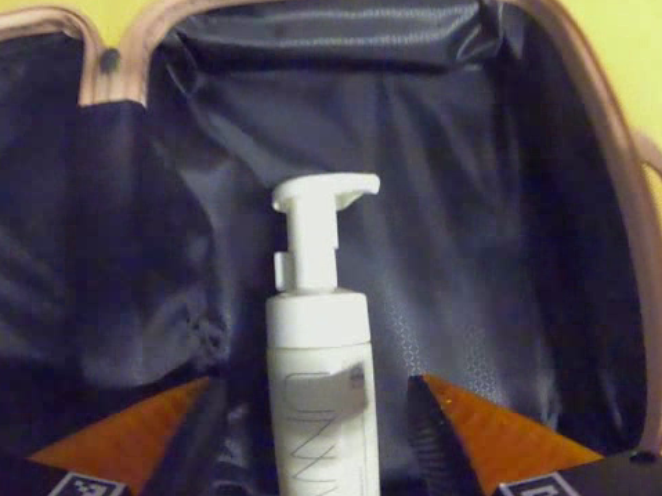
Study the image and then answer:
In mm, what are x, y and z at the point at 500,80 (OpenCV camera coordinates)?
(99, -107, 229)

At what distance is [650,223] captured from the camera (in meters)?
0.166

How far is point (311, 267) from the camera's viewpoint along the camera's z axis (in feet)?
0.566

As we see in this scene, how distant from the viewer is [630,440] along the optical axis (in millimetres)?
166

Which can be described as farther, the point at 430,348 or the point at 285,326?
the point at 430,348

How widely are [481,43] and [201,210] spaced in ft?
0.600

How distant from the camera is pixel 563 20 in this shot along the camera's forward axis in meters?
0.177

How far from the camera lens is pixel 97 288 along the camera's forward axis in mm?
156

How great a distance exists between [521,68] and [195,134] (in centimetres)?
18.3

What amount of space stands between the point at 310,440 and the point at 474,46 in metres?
0.234

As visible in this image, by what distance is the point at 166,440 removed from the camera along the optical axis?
10.5 centimetres

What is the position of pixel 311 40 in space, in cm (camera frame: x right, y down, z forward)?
(-1.0, -11.7, 20.3)

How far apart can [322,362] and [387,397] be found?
0.070m

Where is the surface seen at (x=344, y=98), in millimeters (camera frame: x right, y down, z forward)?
(7, -90, 227)

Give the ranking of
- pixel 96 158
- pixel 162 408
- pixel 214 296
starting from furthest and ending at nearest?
pixel 214 296, pixel 96 158, pixel 162 408

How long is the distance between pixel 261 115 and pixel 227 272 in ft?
0.309

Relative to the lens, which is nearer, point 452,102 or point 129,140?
point 129,140

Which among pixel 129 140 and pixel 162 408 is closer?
pixel 162 408

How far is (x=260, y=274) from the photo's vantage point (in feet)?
0.711

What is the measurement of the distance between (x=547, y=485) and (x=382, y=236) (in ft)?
0.536

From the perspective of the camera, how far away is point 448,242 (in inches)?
8.81

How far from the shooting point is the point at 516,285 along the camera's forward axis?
22.3 centimetres

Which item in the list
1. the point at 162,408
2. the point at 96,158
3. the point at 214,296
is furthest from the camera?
the point at 214,296
